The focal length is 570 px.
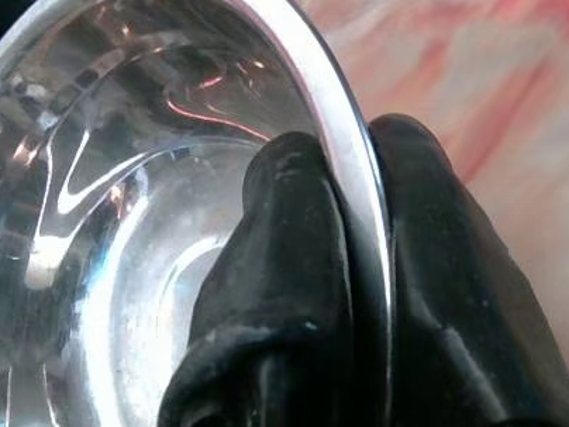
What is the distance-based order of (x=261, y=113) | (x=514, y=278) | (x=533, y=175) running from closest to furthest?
(x=514, y=278)
(x=261, y=113)
(x=533, y=175)

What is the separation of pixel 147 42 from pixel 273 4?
5.7 cm

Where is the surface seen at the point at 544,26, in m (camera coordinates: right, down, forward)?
(0.117, -0.084, 0.243)

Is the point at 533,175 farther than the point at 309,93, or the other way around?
the point at 533,175

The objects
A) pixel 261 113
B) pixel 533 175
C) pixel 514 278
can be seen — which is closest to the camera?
pixel 514 278

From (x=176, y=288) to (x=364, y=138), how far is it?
3.72 inches

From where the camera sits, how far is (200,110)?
140 millimetres

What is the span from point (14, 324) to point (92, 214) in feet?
0.123

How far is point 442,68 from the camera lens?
10.69 inches

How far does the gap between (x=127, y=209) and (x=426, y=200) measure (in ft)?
0.374

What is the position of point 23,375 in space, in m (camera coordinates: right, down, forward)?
(-0.072, 0.044, 0.162)

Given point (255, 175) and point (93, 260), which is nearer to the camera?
point (255, 175)

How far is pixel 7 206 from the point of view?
0.165m

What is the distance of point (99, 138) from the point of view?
0.158m

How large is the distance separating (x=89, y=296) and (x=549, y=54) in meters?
0.201

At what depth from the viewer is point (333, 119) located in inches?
2.83

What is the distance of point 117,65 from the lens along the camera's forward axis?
14.1cm

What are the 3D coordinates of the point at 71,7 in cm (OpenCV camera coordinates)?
(-4.7, -4.6, 12.7)

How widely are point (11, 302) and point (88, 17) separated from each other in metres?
0.085

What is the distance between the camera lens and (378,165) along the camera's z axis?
68 millimetres

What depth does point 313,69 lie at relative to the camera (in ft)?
0.249

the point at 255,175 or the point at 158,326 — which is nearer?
the point at 255,175

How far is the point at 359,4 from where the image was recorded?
1.296ft
